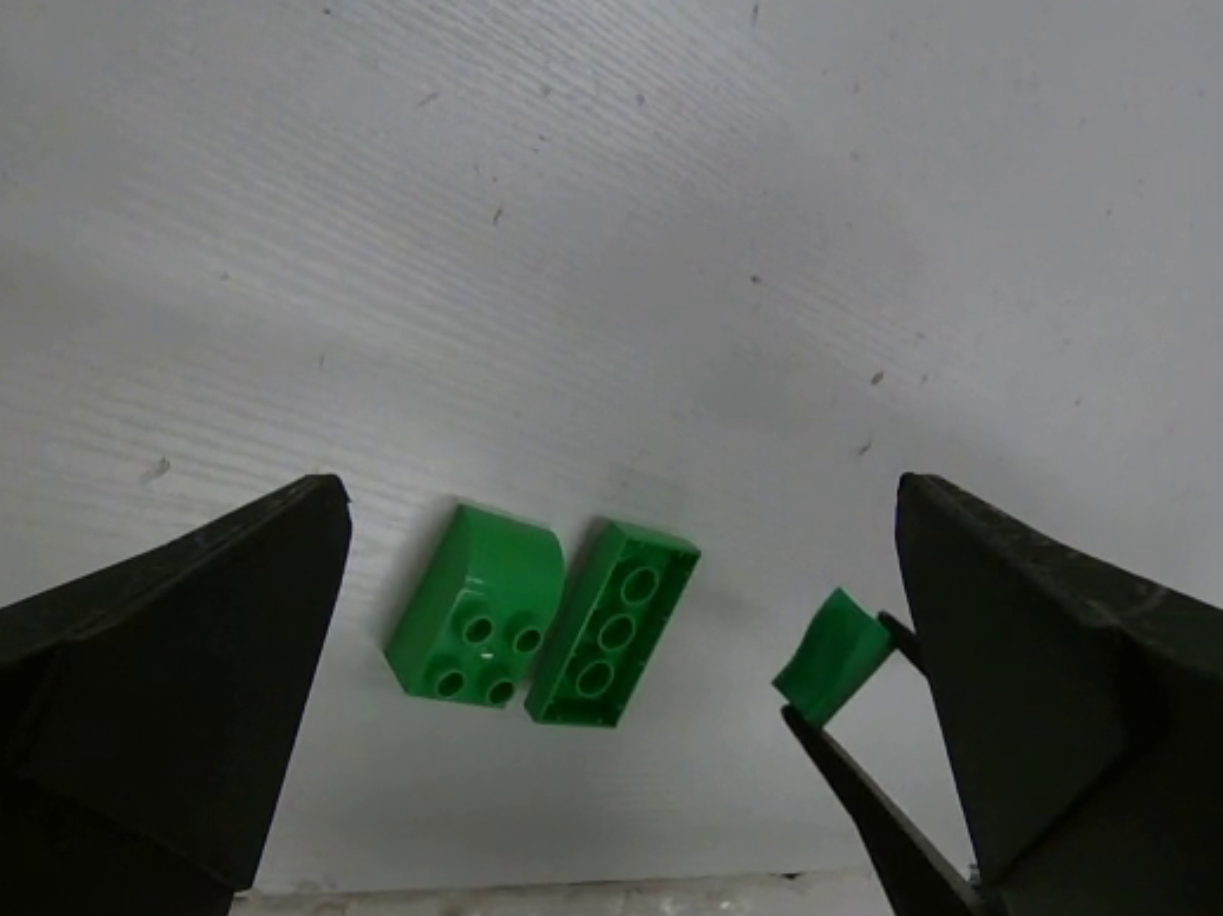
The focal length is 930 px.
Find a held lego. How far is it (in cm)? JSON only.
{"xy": [832, 657], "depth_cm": 24.7}
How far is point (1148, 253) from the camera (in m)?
0.384
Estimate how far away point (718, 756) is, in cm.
34.3
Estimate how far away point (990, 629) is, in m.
0.110
